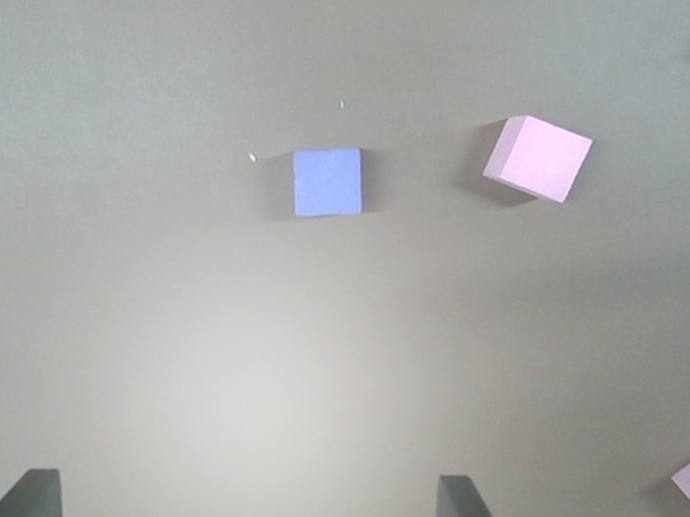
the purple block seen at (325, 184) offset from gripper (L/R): right: 4.1 centimeters
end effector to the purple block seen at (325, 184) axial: 41.1 centimeters
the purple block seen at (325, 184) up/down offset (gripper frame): up: 9.9 centimeters
